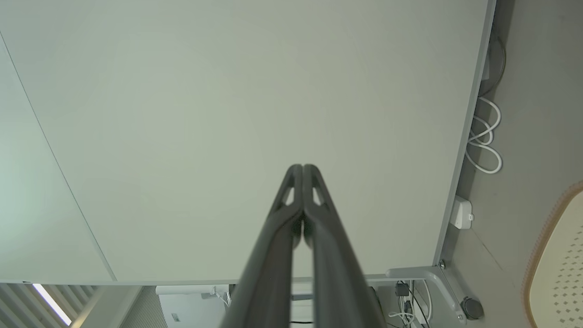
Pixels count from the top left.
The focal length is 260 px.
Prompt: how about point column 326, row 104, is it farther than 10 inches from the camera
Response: yes

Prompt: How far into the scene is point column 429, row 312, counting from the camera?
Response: approx. 43.3 inches

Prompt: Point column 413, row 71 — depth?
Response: approx. 23.2 inches

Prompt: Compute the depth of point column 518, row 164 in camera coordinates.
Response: approx. 22.3 inches

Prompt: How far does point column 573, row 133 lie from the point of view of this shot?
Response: approx. 16.8 inches

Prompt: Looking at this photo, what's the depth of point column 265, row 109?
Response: approx. 25.3 inches

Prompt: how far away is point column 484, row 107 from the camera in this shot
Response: approx. 26.1 inches

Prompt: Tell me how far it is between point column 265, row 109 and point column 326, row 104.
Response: approx. 6.0 inches

